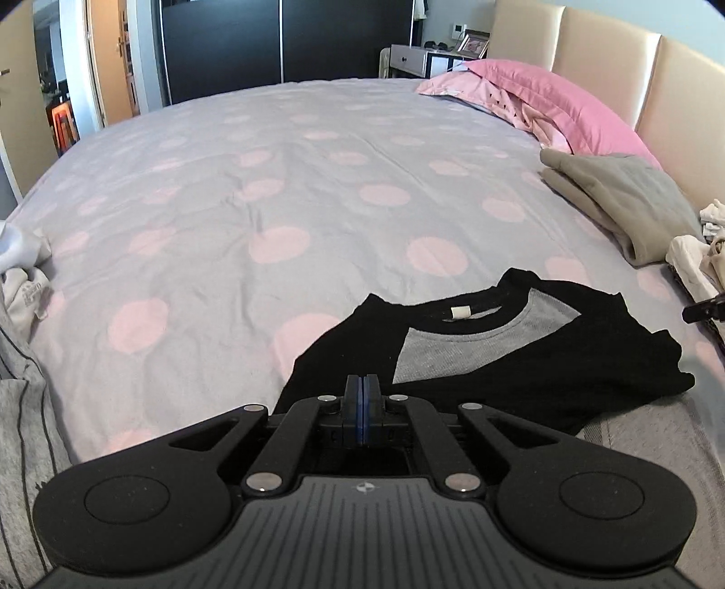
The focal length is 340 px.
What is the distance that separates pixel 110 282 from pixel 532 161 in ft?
2.632

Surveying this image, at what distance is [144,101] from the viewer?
1.483 meters

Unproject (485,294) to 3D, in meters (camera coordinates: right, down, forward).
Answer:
(0.123, -0.009, 0.326)

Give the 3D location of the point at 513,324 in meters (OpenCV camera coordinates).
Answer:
(0.142, 0.019, 0.300)

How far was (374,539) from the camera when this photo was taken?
1.78 inches

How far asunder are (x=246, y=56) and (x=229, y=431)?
2.271 m

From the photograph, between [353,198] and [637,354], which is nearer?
[637,354]

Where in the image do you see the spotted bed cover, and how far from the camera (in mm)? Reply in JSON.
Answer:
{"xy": [272, 190], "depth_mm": 467}

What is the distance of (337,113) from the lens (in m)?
0.781

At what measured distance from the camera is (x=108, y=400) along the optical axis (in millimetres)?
224

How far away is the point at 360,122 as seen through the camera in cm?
72.8

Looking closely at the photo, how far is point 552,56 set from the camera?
97.7 centimetres

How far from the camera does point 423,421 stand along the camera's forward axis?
0.286ft

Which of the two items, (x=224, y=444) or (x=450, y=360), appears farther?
(x=450, y=360)

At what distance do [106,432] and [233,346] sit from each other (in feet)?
0.458

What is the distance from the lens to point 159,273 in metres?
0.333

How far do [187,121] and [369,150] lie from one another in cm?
59.7

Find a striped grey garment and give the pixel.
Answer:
[18,408]

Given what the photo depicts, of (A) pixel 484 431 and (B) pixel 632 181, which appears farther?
(B) pixel 632 181
